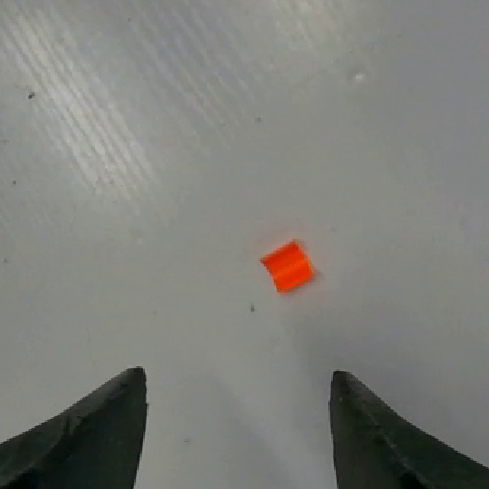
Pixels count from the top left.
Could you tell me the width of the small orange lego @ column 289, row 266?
Approximately 1.5 centimeters
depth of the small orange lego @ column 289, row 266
Approximately 22.7 centimeters
